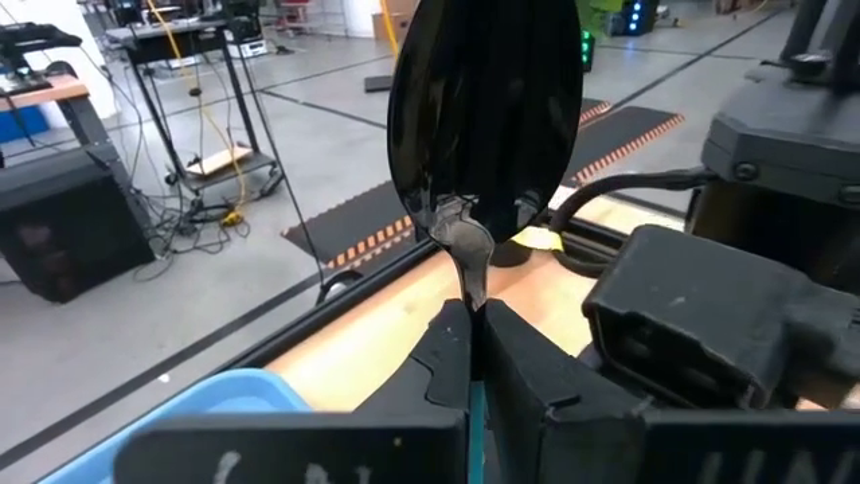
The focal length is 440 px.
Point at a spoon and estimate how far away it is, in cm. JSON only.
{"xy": [485, 102], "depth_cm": 11.1}
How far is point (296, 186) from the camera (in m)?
2.823
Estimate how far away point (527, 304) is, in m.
0.532
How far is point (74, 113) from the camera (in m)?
2.137
